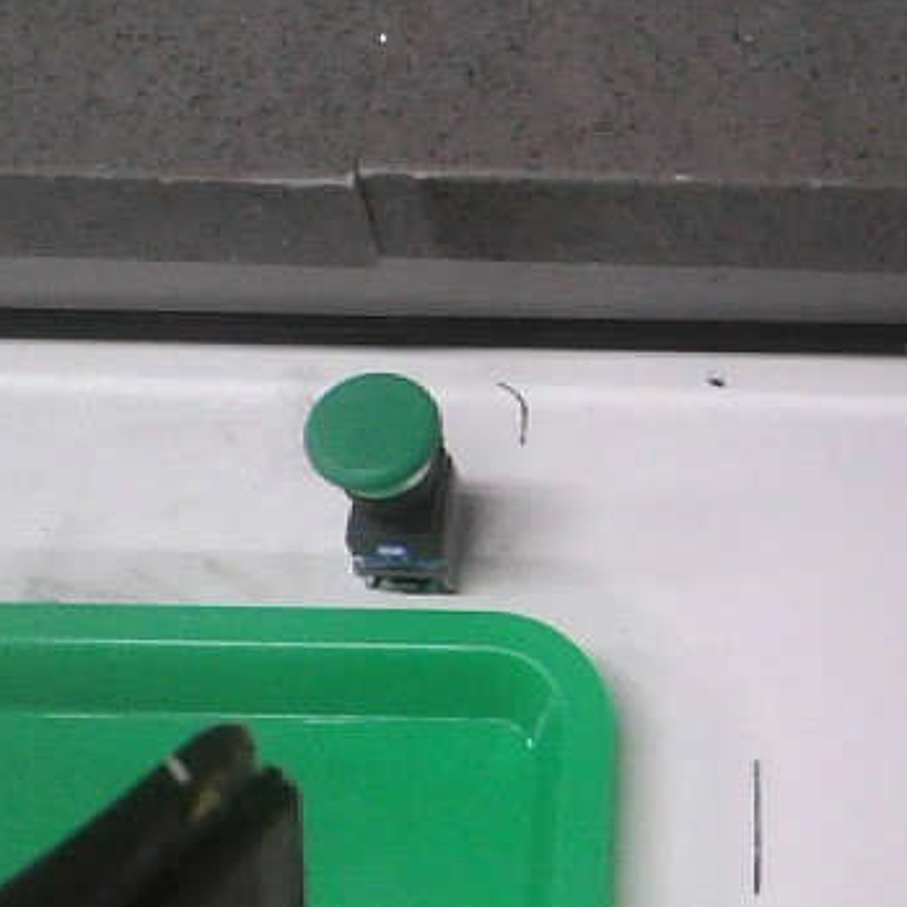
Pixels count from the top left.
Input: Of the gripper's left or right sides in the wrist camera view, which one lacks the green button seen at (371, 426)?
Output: right
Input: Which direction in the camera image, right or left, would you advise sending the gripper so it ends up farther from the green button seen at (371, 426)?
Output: right
